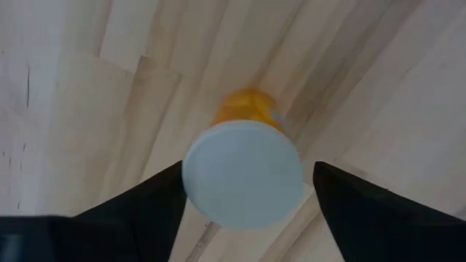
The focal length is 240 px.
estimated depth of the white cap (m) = 0.082
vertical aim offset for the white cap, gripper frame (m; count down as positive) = -0.017
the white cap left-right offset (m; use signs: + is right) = -0.007
